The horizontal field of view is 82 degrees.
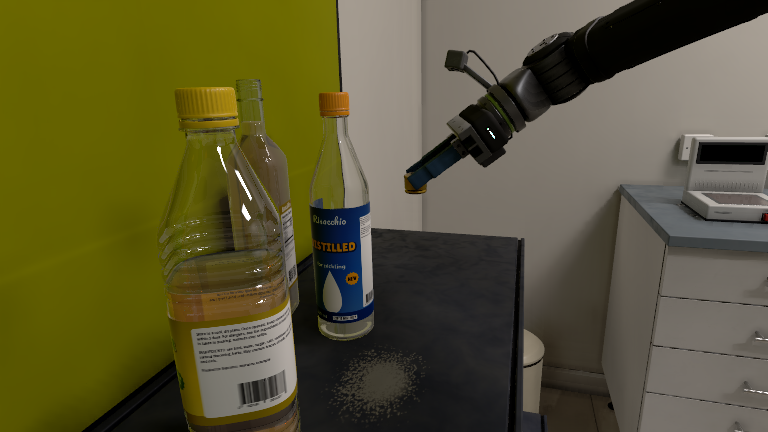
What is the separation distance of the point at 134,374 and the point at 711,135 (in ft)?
5.73

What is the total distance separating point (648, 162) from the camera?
158.4 cm

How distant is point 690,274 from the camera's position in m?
1.11

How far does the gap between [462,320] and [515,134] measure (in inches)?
51.05

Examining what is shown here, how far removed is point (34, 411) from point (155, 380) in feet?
0.37

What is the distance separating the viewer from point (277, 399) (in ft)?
1.02

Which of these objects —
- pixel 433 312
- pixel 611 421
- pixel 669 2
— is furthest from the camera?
pixel 611 421

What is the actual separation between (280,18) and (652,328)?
118.2 centimetres

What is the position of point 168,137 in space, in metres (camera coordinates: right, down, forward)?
(-0.219, -0.080, 0.451)

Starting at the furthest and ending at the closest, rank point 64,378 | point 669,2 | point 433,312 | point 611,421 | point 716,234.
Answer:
point 611,421, point 716,234, point 433,312, point 669,2, point 64,378

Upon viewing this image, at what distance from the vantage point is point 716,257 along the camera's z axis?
107.9 centimetres

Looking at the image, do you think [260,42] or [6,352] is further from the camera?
[260,42]

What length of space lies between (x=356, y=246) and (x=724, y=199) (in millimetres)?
1194

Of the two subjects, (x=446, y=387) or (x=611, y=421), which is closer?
(x=446, y=387)

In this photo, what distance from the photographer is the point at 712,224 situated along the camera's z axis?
113.7 cm

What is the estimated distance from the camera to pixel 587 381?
185.5 centimetres

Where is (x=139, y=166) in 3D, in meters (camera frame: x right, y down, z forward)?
(-0.231, -0.047, 0.418)

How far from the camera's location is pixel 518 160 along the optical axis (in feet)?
5.62

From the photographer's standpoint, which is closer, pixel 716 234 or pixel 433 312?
pixel 433 312

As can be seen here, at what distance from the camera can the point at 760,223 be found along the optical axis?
1129 mm

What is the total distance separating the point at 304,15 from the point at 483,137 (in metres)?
0.37

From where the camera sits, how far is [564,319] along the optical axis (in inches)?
71.96

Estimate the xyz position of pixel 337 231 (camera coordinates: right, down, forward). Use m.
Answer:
(-0.049, 0.016, 0.464)
